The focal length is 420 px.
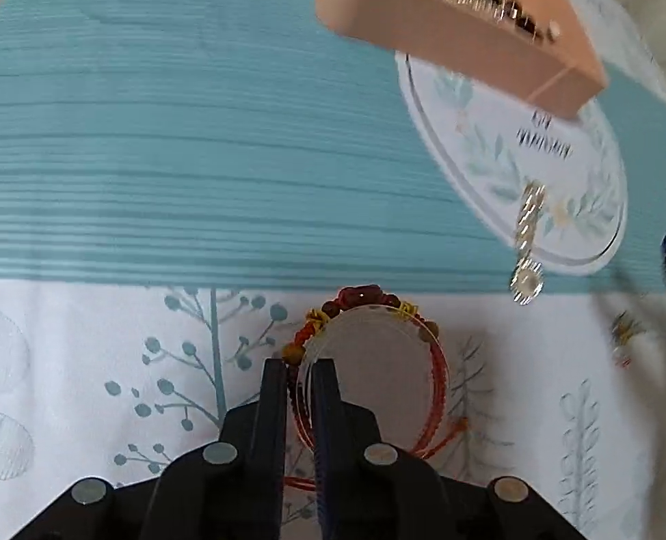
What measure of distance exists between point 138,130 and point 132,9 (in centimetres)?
7.5

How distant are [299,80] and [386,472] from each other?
165 mm

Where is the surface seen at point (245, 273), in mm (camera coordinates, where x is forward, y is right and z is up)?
(151, -32, -1)

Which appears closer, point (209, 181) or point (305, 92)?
point (209, 181)

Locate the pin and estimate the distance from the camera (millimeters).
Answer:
(529, 242), 204 millimeters

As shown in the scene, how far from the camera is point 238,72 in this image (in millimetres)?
169

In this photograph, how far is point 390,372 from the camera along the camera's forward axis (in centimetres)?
14.0

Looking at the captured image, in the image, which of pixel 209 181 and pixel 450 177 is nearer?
pixel 209 181

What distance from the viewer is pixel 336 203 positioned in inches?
6.68

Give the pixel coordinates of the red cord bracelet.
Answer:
(382, 344)

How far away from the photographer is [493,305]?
7.34 inches

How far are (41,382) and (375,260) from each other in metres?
0.136

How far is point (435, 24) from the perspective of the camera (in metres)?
0.181

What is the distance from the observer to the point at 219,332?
0.143m

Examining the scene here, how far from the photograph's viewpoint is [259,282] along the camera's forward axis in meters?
0.152

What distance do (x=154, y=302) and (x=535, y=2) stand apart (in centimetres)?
32.8

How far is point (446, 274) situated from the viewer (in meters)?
0.181

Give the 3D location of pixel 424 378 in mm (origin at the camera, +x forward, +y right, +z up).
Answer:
(143, 33, -38)

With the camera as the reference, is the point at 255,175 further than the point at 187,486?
Yes
